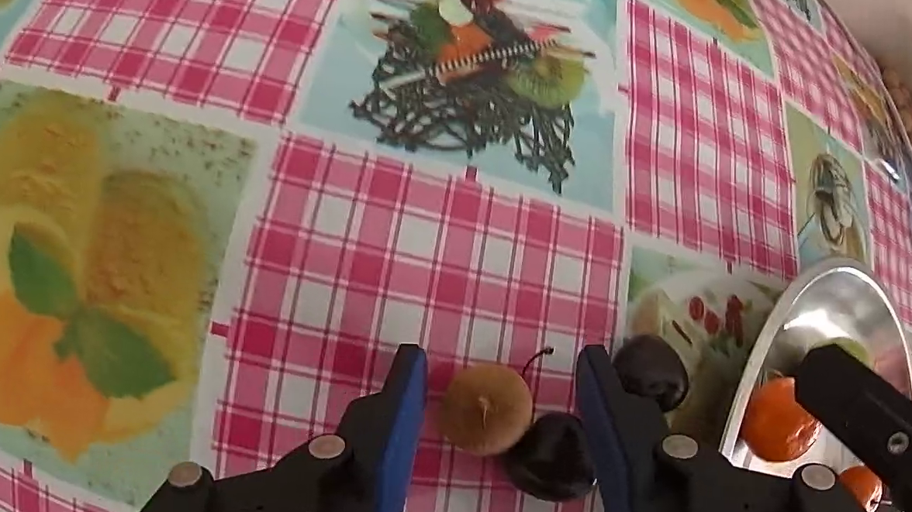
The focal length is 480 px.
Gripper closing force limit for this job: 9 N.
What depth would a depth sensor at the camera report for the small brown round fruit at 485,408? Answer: That's 11.6 centimeters.
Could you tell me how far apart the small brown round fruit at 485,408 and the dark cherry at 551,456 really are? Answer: Best guess: 2.6 centimeters.
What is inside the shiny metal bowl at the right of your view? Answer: Orange fruits and a green item are in the metal bowl.
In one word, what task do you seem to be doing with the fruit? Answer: Sorting
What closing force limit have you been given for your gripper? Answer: 9 N
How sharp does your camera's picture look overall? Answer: Slightly soft and grainy
